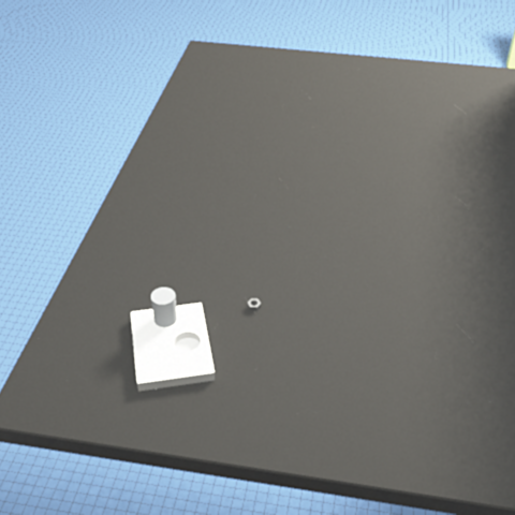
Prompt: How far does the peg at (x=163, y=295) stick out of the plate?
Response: Approximately 0.044 m.

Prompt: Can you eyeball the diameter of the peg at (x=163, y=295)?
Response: Approximately 0.032 m.

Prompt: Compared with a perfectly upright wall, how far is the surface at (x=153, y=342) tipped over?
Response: Approximately 90°.

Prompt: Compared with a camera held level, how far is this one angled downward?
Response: Approximately 41°.

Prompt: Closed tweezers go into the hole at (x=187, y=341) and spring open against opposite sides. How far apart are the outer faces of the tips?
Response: Approximately 0.036 m.

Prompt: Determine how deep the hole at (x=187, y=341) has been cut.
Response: Approximately 0.013 m.

